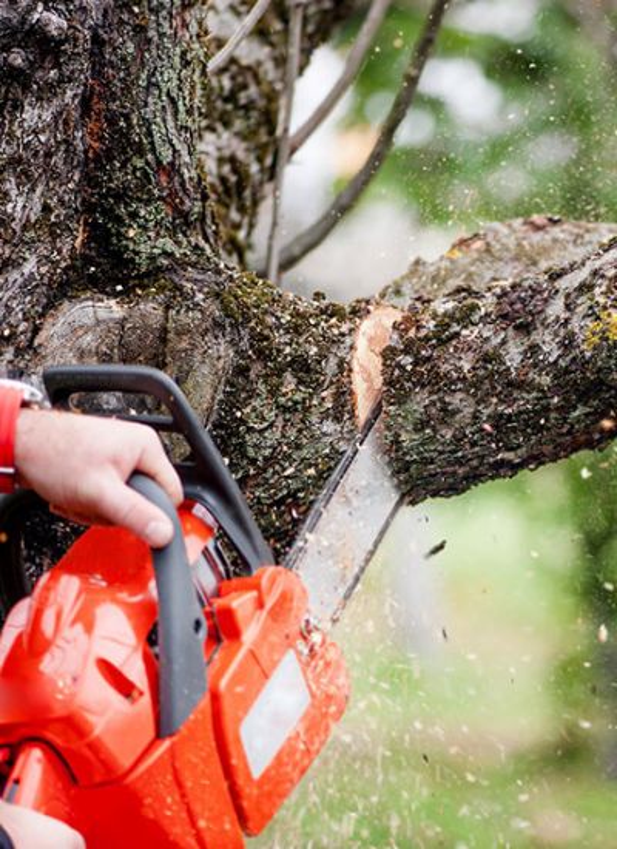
### how much behind the white label on chainsaw located at (275, 713) is the chainsaw guide bar located at (346, 525)
No need to be exact.
279 mm

### Work out how far the black grip on chainsaw located at (175, 622) is from the camera's viewpoint. No need to be exact.
905 mm

### Which is nearer in depth, the point at (33, 547) or the point at (141, 656)?
The point at (141, 656)

### How far back from the lens is the point at (247, 405)? No need to be exact.
1242 mm

### Find the distance between the point at (369, 428) and the camera. No need to be exact.
1234 mm

